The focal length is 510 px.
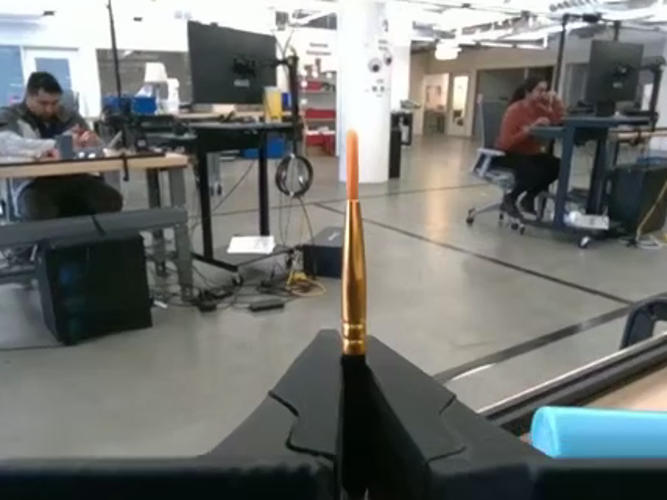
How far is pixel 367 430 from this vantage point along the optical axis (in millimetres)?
88

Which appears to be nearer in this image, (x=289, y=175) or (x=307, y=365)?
(x=307, y=365)

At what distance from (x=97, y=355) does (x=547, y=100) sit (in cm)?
360.1

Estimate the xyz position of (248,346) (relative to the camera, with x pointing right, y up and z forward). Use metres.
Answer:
(-0.398, -0.452, 2.326)

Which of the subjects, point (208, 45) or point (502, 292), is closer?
point (208, 45)

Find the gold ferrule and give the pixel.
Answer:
(351, 343)

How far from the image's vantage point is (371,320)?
262.8 centimetres

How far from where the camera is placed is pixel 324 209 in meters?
4.801

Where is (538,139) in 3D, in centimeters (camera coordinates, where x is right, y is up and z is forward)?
(159.3, 86.0, 407.0)

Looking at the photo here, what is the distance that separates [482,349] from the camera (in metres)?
2.326

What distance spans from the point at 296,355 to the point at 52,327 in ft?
3.844

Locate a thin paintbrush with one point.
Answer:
(351, 215)

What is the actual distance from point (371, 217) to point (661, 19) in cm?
371.2

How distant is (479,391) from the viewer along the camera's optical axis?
199.3 cm

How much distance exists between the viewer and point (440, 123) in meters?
6.132

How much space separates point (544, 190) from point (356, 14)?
2879mm

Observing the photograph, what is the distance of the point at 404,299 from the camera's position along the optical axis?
2886mm

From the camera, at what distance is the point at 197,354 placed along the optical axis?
2250mm

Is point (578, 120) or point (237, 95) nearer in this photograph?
point (237, 95)
